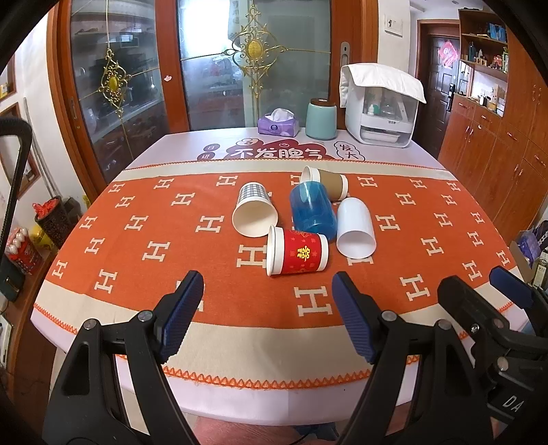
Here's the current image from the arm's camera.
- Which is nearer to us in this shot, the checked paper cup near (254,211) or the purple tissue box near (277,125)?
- The checked paper cup.
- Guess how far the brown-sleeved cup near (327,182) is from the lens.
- 15.4 inches.
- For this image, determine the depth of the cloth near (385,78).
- 20.2 inches.
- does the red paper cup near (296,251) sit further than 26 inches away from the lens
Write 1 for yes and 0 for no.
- 0
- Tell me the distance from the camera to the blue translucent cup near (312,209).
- 13.1 inches.
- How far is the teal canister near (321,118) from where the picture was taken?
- 25.6 inches.
